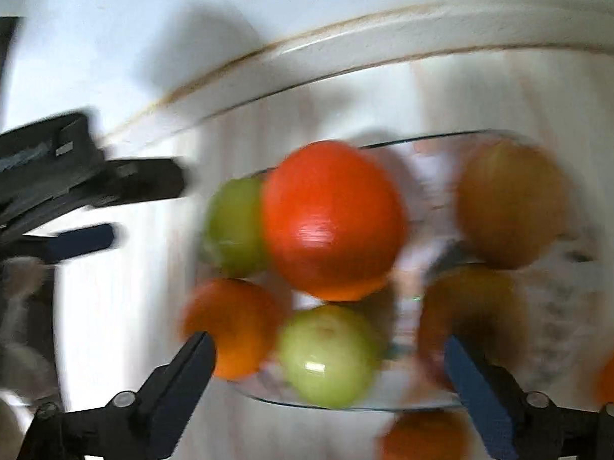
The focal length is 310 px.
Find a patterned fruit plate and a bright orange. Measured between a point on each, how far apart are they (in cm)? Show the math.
Patterned fruit plate: at (561, 287), depth: about 15.1 cm
Bright orange: at (332, 210), depth: about 13.7 cm
Difference across the image: about 14.7 cm
Depth difference = 15.1 - 13.7 = 1.4 cm
Distance = sqrt(difference across the image^2 + depth difference^2) = sqrt(14.7^2 + 1.4^2) = 14.8 cm
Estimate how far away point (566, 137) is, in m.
0.17
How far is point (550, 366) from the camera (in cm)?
13.6
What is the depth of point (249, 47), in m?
0.21
